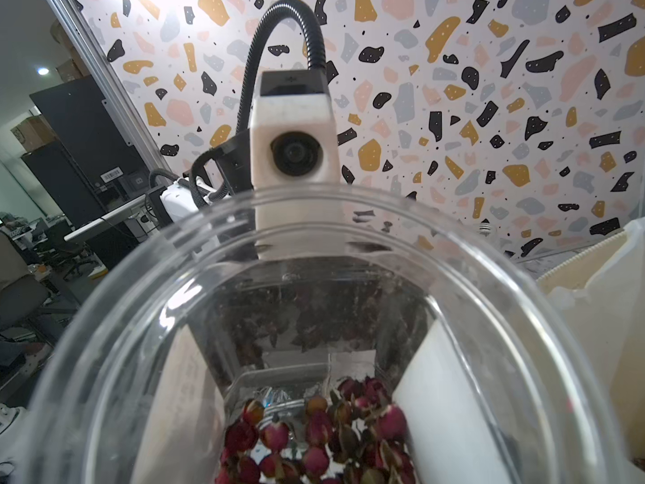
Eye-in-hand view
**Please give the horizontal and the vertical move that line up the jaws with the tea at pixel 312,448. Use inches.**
0.1 to the left; 0.3 down

